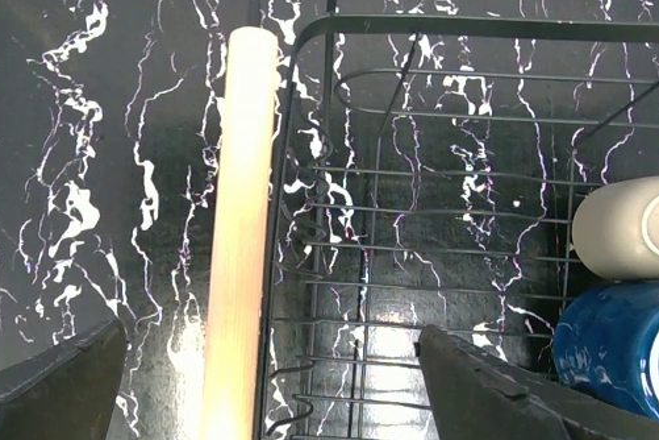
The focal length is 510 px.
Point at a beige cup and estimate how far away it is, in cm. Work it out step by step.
Location: (637, 228)
Opposite edges: (635, 179), (635, 278)
Size in the image = 278 - 179 = 99 px
Actual size ≈ 5.9 cm
Depth = focal length * actual size / size in the image = 510 * 5.9 / 99 = 30.4 cm
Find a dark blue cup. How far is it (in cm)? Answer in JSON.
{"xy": [625, 337], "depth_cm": 27.0}
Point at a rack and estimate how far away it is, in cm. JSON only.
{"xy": [432, 173], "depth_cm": 37.2}
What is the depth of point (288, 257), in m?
0.377
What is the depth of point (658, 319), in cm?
25.9
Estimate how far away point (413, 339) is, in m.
0.369
